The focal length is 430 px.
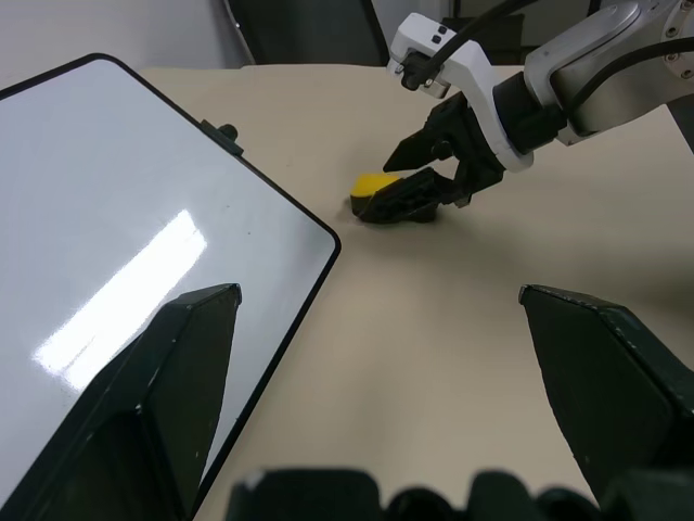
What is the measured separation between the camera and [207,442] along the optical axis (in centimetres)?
8.0

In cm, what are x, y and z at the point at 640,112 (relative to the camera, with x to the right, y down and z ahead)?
(16.6, -8.6, 24.0)

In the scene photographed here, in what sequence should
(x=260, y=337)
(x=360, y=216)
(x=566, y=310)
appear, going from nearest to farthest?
(x=566, y=310) < (x=260, y=337) < (x=360, y=216)

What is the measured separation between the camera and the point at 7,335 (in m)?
0.176

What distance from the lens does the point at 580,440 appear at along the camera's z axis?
0.256 feet

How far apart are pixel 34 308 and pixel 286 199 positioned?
6.37 inches

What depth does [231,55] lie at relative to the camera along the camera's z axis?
91.3 cm

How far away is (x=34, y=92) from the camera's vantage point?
22.8 cm

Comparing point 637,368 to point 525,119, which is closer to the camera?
point 637,368

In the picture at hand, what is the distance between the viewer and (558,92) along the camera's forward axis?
0.824 ft

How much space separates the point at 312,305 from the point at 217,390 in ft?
0.698

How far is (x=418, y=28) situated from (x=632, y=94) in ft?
0.424

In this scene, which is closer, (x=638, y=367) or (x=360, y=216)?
(x=638, y=367)

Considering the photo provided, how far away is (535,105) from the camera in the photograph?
258 millimetres

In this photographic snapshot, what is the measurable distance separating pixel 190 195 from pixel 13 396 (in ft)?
0.436

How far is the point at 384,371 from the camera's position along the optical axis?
0.844ft

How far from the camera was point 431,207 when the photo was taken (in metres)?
0.332

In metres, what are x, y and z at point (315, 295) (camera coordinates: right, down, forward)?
(-0.022, 0.021, 0.284)

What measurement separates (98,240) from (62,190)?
1.25 inches

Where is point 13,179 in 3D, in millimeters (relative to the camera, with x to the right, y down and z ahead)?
(-162, -41, 204)

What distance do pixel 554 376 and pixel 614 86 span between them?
0.218 meters

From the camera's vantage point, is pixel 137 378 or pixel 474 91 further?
pixel 474 91

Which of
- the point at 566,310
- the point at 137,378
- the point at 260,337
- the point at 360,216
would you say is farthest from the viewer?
the point at 360,216
